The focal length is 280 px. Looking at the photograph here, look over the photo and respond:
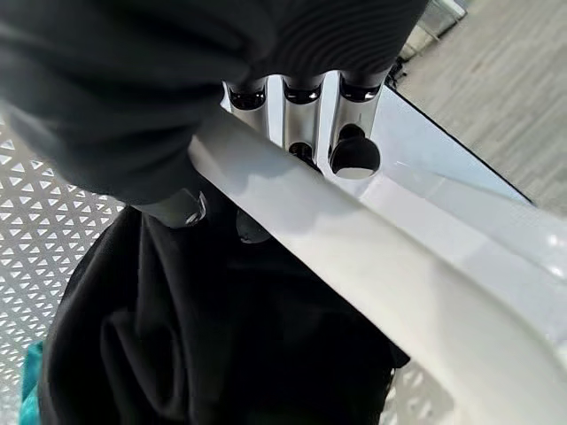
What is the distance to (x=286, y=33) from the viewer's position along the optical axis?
6.6 cm

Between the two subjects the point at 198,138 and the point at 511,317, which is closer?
the point at 511,317

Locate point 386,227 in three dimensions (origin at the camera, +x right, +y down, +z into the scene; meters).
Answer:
(0.030, 0.000, 0.072)

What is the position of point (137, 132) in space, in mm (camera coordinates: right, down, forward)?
(-30, -21, 64)

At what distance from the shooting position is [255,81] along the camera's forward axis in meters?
0.092

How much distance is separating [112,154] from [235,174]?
0.033 metres

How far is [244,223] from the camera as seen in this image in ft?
0.322

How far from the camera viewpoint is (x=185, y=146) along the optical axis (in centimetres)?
7.8

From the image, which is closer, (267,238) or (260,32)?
(260,32)

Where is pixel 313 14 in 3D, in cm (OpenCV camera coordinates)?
(1.0, -4.7, 6.2)

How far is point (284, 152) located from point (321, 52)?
0.027 m

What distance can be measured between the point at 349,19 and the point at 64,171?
75mm

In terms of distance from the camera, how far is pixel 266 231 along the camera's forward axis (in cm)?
9.6

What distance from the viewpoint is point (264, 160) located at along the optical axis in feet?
0.272

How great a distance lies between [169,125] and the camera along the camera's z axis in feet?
0.222

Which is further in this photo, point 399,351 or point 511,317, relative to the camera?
point 399,351

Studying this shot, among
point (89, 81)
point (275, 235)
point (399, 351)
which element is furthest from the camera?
point (399, 351)

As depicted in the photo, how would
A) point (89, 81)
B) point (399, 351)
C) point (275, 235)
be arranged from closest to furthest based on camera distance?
1. point (89, 81)
2. point (275, 235)
3. point (399, 351)

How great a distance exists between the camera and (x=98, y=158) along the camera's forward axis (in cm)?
6.2

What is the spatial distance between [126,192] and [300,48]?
5.8 centimetres

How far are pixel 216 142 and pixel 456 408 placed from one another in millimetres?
128

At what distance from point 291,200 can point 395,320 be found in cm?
4.0

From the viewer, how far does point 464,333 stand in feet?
0.209
